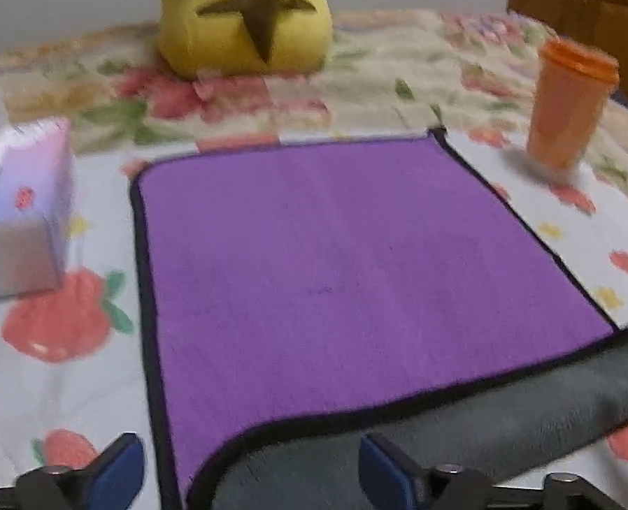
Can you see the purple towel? Yes.
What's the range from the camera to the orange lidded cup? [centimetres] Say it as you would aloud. Forty-three centimetres.
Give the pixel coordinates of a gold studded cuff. Not found.
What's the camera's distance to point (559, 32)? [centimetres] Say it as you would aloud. One hundred fifty-nine centimetres.
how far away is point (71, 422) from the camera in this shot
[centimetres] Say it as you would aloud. Twenty-two centimetres.
